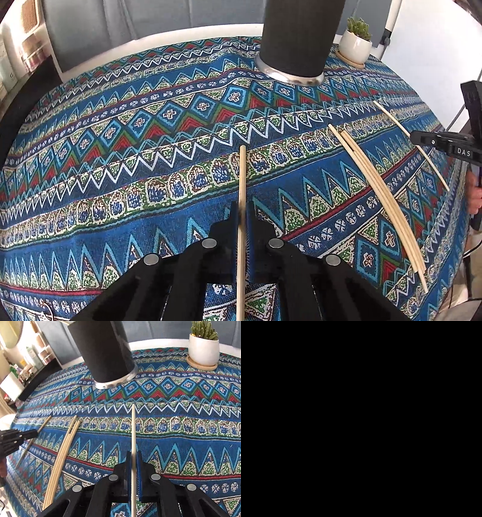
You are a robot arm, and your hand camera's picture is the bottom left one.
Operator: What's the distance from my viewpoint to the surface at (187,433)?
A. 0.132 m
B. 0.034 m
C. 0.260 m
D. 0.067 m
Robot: A
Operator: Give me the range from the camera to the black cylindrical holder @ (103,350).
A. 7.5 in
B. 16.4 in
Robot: A
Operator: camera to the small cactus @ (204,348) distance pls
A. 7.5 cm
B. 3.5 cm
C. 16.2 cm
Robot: C
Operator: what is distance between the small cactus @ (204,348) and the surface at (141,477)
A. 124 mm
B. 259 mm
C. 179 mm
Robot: B
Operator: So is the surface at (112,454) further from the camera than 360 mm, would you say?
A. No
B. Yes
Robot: A
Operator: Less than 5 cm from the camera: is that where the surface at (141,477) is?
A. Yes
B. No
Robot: B
